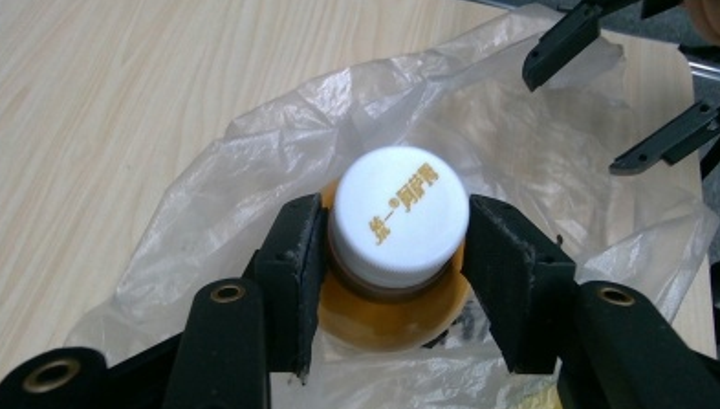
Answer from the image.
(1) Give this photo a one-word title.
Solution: Bottle
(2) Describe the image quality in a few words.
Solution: Evenly lit, slightly soft and grainy
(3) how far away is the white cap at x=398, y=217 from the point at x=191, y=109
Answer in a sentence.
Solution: Between the point at x=191, y=109 and the white cap at x=398, y=217, the distance is 0.253 metres.
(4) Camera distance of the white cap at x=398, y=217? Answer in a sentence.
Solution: Looking through the camera, the white cap at x=398, y=217 is about 0.078 metres away.
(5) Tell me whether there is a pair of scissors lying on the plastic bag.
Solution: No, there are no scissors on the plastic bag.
